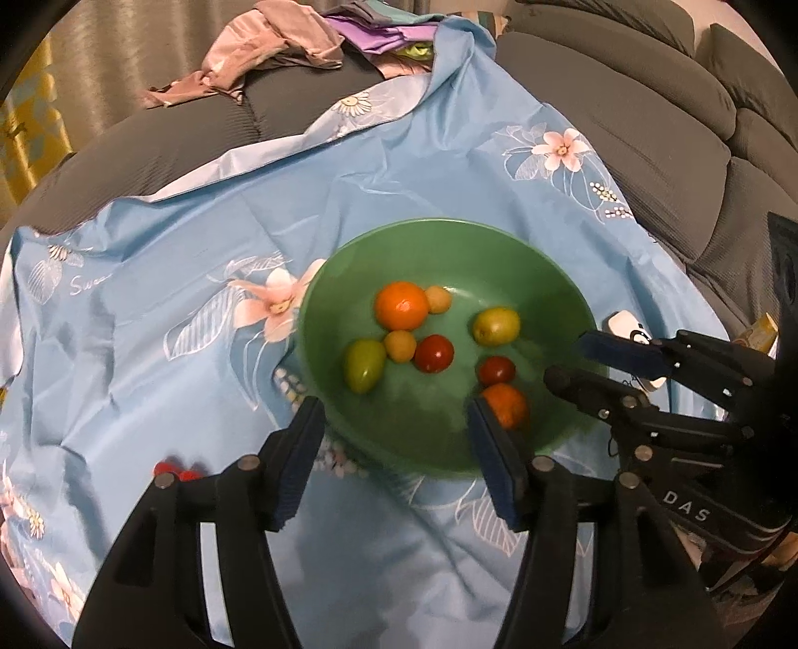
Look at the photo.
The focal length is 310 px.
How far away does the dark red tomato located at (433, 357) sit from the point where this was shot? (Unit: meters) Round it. 0.24
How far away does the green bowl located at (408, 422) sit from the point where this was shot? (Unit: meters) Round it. 0.23
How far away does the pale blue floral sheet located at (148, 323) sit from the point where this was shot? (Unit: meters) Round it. 0.26
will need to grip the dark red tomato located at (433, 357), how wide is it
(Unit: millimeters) 29
